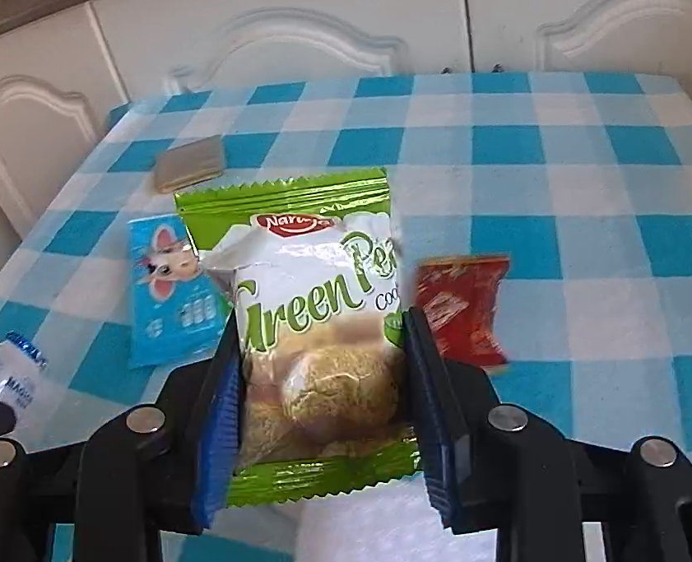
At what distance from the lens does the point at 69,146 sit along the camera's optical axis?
2.067 feet

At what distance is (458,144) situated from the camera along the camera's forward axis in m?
0.381

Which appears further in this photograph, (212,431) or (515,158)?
(515,158)

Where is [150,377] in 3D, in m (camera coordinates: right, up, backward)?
(-0.112, -0.059, -0.277)

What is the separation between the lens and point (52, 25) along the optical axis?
1.595 feet

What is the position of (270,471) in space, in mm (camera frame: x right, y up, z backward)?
(-16, -41, -102)

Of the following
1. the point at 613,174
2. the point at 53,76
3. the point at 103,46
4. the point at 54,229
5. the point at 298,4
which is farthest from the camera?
the point at 53,76

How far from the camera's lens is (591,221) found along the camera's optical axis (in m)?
0.300

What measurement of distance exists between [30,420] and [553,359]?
0.992ft

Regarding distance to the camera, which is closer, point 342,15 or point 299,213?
point 299,213

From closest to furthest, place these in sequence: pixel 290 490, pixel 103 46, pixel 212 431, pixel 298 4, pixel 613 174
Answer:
pixel 212 431, pixel 290 490, pixel 613 174, pixel 298 4, pixel 103 46

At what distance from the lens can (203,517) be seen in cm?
7.0

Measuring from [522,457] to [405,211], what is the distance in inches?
10.94

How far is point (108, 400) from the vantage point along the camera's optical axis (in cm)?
27.0

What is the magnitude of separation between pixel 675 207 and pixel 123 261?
39.6 centimetres

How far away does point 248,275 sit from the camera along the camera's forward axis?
0.109m

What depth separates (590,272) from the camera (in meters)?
0.274

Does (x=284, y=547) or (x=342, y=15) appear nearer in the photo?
(x=284, y=547)

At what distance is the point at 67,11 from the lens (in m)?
0.471

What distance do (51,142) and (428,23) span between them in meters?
0.551

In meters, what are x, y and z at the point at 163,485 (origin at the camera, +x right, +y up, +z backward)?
(-0.027, -0.032, -0.070)

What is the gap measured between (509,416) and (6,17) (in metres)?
0.677

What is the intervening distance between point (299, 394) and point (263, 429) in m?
0.011
